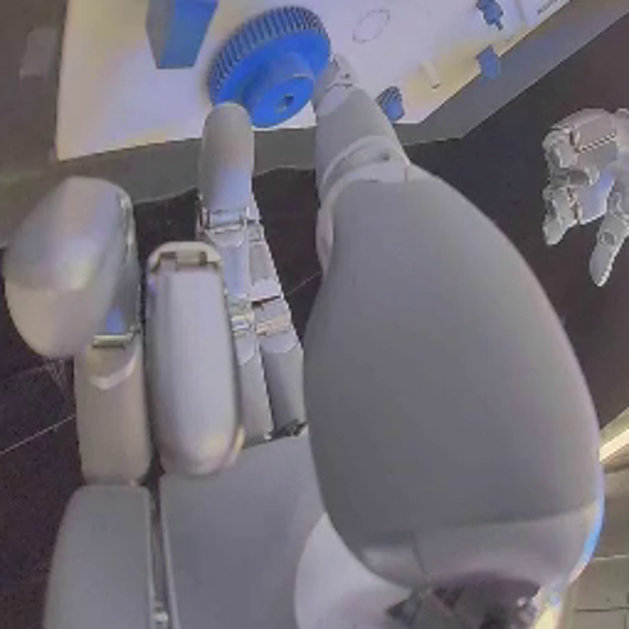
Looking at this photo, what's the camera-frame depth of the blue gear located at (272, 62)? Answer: 11.7 centimetres
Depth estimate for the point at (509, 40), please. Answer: 25.4 centimetres
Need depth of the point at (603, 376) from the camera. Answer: 98.6 centimetres
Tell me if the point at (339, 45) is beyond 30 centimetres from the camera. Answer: nope
